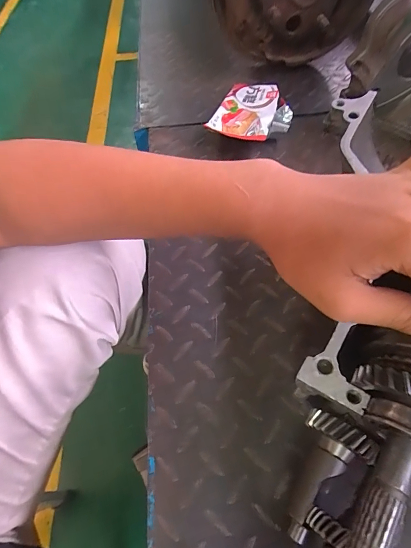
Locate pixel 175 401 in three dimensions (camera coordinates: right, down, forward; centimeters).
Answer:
(-2.8, 11.8, 31.0)

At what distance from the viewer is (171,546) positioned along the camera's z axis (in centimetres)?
25.4

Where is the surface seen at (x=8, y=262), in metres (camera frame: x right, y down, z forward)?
(-0.172, -0.010, 0.291)

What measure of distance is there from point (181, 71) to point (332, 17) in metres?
0.271

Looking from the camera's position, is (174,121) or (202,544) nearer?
(202,544)

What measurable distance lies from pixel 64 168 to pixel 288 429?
285 millimetres

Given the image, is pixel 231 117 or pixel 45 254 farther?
pixel 231 117

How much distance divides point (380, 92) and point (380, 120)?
4.1cm

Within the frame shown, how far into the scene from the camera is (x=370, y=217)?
6.90 inches

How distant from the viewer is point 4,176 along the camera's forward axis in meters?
0.254

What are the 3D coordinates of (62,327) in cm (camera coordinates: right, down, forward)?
(-12.9, 4.8, 30.1)

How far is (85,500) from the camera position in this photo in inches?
33.11

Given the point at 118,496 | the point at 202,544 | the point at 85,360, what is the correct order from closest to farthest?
the point at 202,544
the point at 85,360
the point at 118,496

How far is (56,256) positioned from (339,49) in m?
0.601

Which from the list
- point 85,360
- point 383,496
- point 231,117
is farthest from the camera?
point 231,117

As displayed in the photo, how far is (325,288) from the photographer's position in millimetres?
189

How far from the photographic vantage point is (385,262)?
0.565 ft

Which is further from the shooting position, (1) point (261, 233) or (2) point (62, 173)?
(2) point (62, 173)

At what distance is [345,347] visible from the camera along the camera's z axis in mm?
228

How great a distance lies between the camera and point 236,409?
1.003ft

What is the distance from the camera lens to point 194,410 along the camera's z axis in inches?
12.05

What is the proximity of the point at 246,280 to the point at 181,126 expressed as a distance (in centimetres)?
29.0

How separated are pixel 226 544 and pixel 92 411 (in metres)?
0.793
